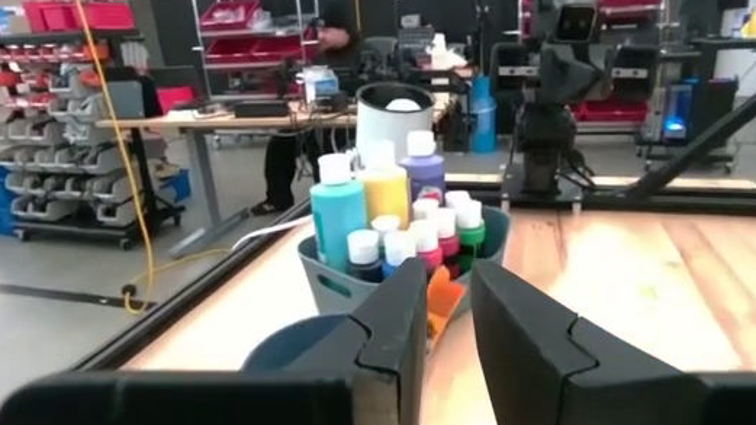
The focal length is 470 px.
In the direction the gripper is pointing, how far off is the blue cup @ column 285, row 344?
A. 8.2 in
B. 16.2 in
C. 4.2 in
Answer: C.
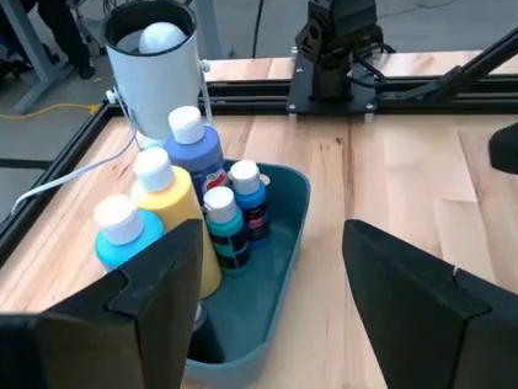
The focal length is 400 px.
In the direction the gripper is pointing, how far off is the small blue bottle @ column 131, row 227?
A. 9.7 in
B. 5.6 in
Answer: B.
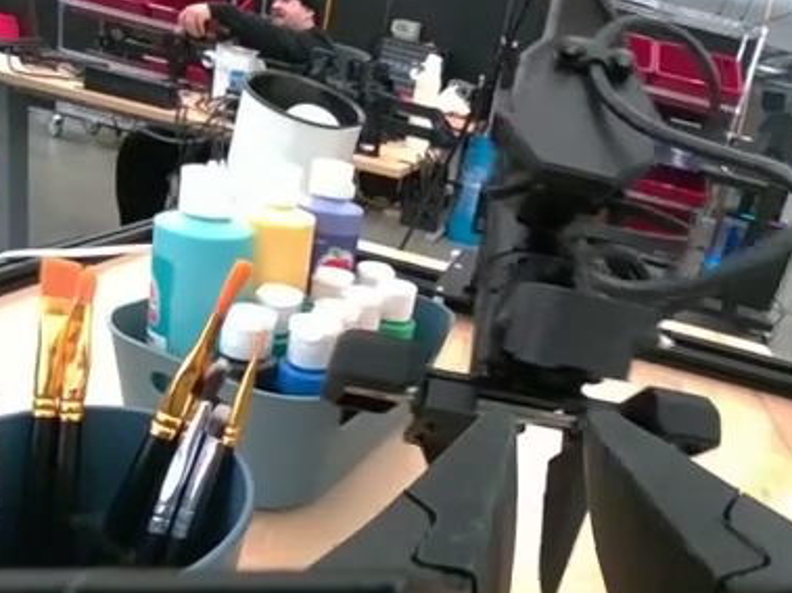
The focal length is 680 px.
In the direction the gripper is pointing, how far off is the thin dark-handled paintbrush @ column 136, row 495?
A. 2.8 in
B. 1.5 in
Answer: A.
